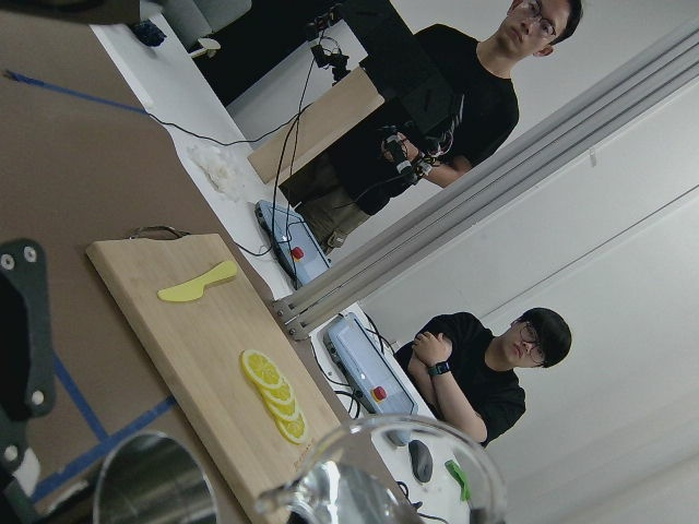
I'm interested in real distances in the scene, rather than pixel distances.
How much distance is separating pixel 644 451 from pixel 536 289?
0.85m

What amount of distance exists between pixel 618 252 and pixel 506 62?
49.52 inches

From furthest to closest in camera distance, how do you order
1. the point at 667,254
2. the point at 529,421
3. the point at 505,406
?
the point at 529,421
the point at 667,254
the point at 505,406

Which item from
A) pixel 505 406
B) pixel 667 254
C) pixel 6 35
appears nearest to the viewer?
pixel 6 35

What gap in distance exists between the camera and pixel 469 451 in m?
0.20

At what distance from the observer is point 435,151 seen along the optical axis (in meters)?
1.32

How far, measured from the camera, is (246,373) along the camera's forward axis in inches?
22.36

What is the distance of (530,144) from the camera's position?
2.120 ft

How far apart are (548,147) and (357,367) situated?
63.7 cm

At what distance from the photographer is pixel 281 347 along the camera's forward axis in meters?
0.68

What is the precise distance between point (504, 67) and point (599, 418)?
1.84 meters

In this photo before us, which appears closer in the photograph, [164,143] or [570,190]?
[164,143]

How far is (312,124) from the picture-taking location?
135.1 centimetres

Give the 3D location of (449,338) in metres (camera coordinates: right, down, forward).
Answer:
(0.340, 0.272, 1.743)

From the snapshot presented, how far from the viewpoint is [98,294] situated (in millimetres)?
478

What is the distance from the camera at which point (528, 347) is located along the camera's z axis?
5.557ft

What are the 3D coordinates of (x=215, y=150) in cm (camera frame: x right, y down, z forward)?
(-31.0, -25.4, 116.1)

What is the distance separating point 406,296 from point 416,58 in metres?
1.57

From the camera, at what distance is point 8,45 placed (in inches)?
23.20

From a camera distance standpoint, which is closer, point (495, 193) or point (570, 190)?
point (495, 193)

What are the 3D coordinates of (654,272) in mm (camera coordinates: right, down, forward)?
(1442, 57, 2391)

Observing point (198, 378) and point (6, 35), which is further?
point (6, 35)
